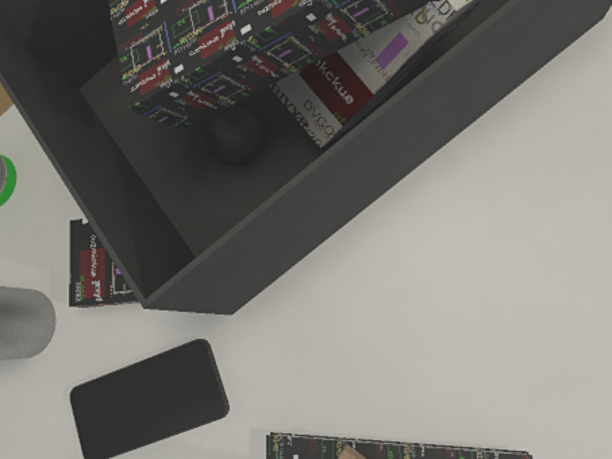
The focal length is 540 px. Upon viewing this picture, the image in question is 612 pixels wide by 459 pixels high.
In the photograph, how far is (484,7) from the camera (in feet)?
1.605

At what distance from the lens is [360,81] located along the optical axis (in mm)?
387

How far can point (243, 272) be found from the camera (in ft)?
1.301

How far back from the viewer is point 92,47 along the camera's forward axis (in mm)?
524

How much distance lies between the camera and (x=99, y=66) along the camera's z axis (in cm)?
55.1

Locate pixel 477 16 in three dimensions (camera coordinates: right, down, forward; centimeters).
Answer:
(14.8, -18.6, 48.9)

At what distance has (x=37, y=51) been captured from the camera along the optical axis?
1.587 feet

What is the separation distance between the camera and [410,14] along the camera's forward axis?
33.1cm

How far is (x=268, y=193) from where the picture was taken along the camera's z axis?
49.7 centimetres

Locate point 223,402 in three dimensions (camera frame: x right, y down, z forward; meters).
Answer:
(-0.072, 0.149, 0.466)

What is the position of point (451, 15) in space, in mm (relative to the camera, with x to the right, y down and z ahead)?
(81, -122, 315)

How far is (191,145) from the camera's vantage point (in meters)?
0.520
